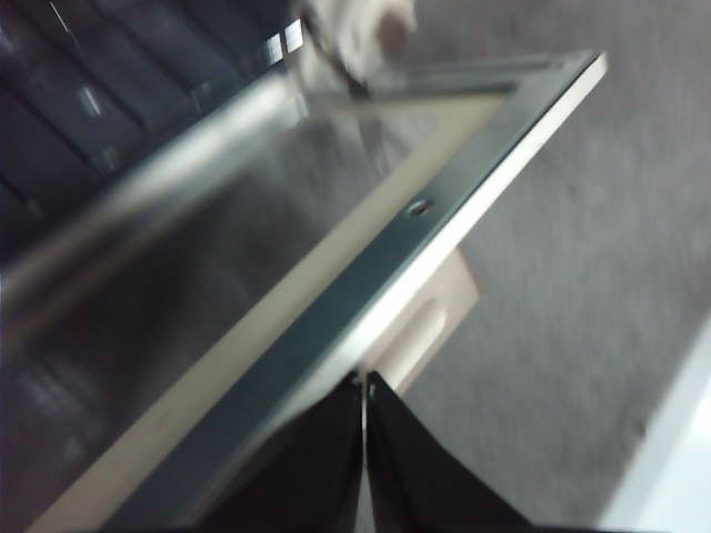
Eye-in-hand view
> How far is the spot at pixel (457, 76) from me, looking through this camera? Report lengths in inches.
7.8 in
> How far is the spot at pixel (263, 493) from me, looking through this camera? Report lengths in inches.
2.9 in
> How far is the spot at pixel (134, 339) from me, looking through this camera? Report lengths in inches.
9.9 in
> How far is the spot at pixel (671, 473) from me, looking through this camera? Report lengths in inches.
11.9 in
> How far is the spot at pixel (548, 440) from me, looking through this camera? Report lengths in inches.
11.5 in
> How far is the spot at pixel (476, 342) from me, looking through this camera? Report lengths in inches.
11.8 in
